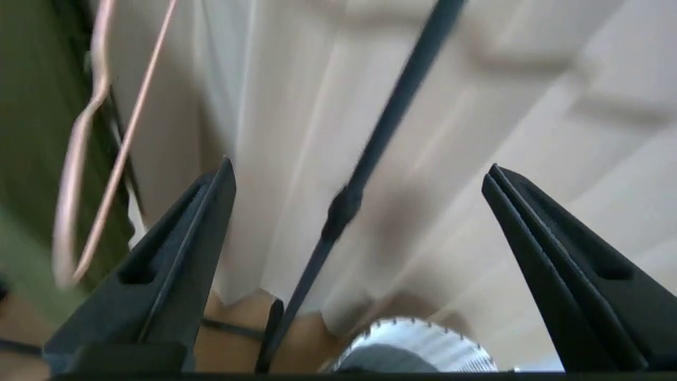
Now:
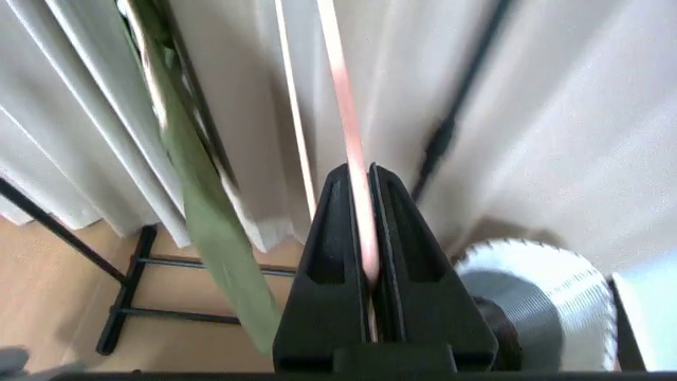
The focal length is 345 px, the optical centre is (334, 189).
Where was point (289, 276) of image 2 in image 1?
hidden
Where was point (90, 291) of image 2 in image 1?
out of view
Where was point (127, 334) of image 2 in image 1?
out of view
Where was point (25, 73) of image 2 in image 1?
out of view
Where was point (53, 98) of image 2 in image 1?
out of view
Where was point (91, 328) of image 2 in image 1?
out of view
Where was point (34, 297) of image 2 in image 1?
out of view
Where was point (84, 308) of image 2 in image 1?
out of view
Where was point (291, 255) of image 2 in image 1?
hidden
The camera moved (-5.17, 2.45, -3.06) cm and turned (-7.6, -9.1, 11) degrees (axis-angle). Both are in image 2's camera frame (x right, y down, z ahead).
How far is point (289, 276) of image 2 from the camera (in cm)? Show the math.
Same point in image 1: hidden, so can't triangulate
Depth ≈ 107.9 cm
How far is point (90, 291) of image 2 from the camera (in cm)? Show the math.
Same point in image 1: out of view, so can't triangulate
Depth ≈ 102.1 cm
